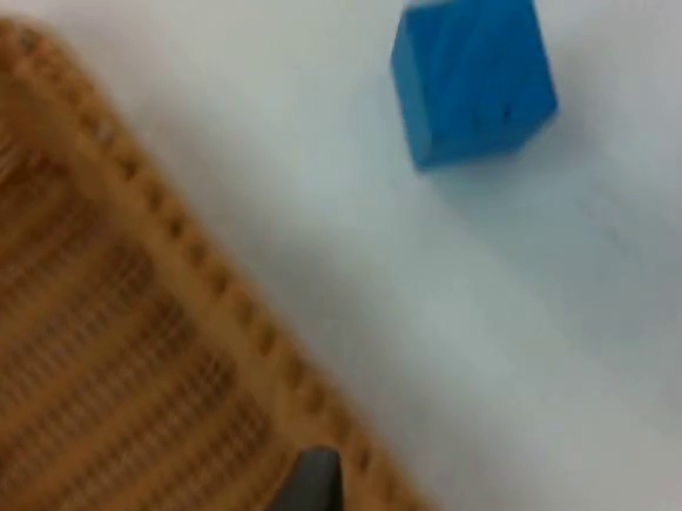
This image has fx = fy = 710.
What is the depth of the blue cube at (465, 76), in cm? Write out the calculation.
Actual span ≈ 6.3 cm
Edge pixels: (397, 92), (547, 59)
Span in the image = √((547 - 397)² + (92 - 59)²) = 154 px
Distance = focal length × actual span / span in the image = 710 × 6.3 / 154 = 29.0 cm
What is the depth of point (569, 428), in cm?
31.5
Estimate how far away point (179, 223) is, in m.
0.240
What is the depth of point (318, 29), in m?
0.318
